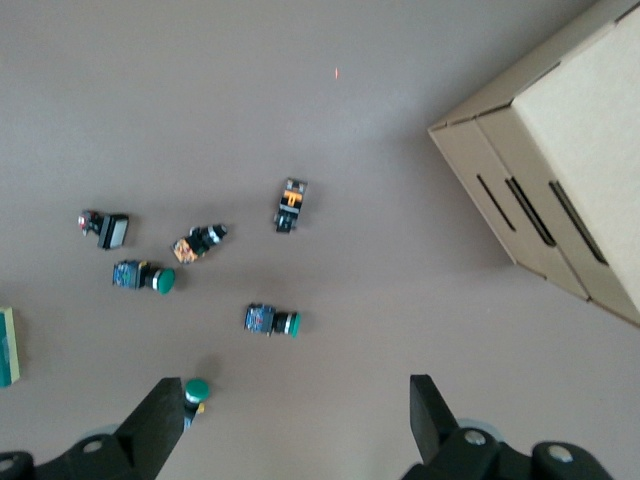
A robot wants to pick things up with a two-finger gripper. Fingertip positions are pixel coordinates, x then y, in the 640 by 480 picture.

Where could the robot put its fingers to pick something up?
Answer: [[274, 200], [307, 211]]

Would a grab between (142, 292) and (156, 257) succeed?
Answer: Yes

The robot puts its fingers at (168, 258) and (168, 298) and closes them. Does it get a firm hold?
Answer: Yes

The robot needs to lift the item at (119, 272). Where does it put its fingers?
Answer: [[145, 291], [149, 255]]

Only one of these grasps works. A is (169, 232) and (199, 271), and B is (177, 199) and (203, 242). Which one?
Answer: A

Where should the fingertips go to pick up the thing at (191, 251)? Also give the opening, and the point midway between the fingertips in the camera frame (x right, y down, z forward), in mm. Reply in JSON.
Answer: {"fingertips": [[190, 223], [214, 254]], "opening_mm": 57, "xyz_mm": [-174, -3, 562]}

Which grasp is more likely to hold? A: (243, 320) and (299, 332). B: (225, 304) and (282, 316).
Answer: A

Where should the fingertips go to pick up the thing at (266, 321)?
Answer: [[273, 335], [276, 300]]

